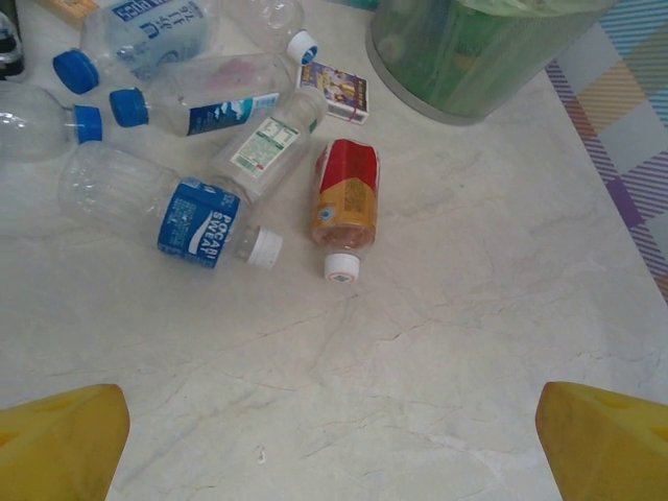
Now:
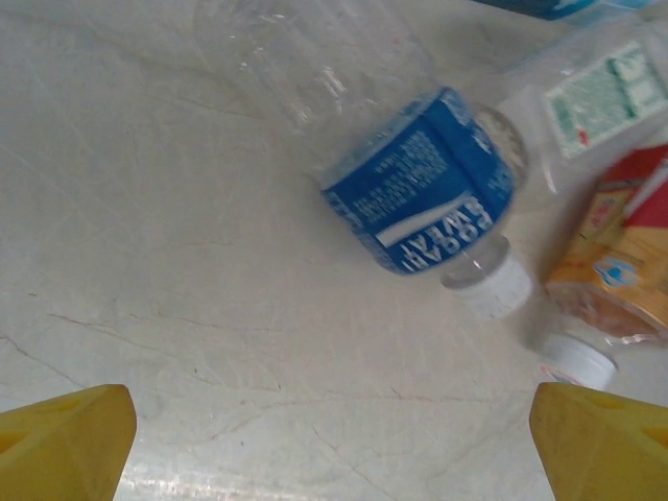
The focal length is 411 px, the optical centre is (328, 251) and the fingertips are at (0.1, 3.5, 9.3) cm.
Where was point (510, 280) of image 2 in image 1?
[267, 240]
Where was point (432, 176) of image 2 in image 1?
[192, 213]
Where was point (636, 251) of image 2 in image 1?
[330, 199]
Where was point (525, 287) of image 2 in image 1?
[279, 240]
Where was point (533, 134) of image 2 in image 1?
[236, 176]
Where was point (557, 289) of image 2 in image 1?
[316, 237]
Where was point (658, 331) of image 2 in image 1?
[359, 228]
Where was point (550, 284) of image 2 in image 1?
[314, 238]
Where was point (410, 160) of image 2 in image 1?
[179, 211]
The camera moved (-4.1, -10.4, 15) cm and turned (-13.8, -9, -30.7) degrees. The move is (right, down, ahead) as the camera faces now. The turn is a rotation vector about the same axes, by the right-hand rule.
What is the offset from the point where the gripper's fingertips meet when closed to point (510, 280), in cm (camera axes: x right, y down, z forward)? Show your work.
Match in image 1: (267, 240)
Lens distortion: small
With the camera's turn undone = (267, 240) rotated by (13.8, 9, 30.7) degrees = (369, 130)
Disparity in y = 130 − 280 = -150 px
Pixels from centre = 130 − 251 = -121 px
Depth = (focal length × move down − pixels from centre × move ahead) ÷ disparity = (411 × (-10.4) − (-121) × 15) ÷ (-150) = (-4274.4 − (-1815)) ÷ (-150) = -2459.4 ÷ (-150) = 16.4 cm
Right of the camera = (x − centre x) × depth ÷ focal length = (510 − 328) × 16.4 ÷ 411 = 7.3 cm
Down from the camera = (y − centre y) × depth ÷ focal length = (280 − 251) × 16.4 ÷ 411 = 1.2 cm
Offset = (right, down, depth) − fingertips = (7.3, 1.2, 16.4) − (0.1, 3.5, 9.3) = (7.2, -2.3, 7.1) cm
Between the fingers? no
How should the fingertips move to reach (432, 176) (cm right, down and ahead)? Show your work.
Match in image 1: (192, 213)
Lens distortion: small
With the camera's turn undone = (192, 213) rotated by (13.8, 9, 30.7) degrees = (317, 65)
Disparity in x = 317 − 432 = -115 px
Pixels from centre = 317 − 328 = -11 px
Depth = (focal length × move right − pixels from centre × move ahead) ÷ disparity = (411 × (-4.1) − (-11) × 15) ÷ (-115) = (-1685.1 − (-165)) ÷ (-115) = -1520.1 ÷ (-115) = 13.2 cm
Right of the camera = (x − centre x) × depth ÷ focal length = (432 − 328) × 13.2 ÷ 411 = 3.3 cm
Down from the camera = (y − centre y) × depth ÷ focal length = (176 − 251) × 13.2 ÷ 411 = -2.4 cm
Offset = (right, down, depth) − fingertips = (3.3, -2.4, 13.2) − (0.1, 3.5, 9.3) = (3.2, -5.9, 3.9) cm
Between the fingers? no
